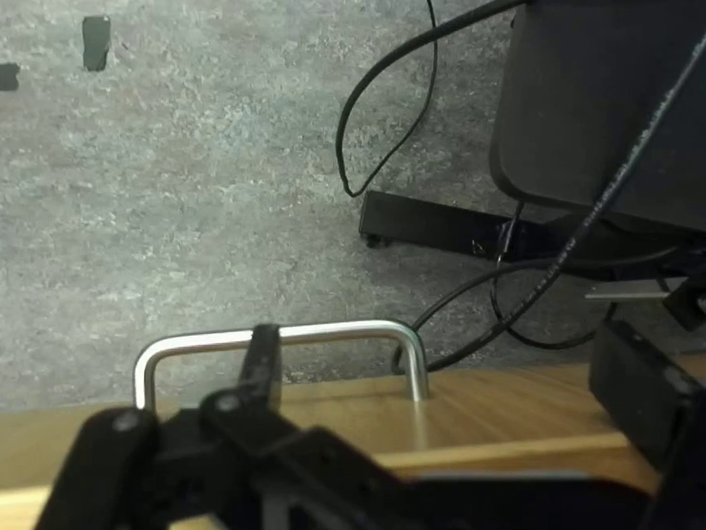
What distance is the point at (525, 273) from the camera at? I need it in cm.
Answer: 95.7 cm
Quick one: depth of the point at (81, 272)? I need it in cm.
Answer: 93.1 cm
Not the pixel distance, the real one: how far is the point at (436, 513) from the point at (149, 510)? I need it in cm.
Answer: 5.9 cm
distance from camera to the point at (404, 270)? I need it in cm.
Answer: 95.7 cm
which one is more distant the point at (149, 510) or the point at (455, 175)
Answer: the point at (455, 175)
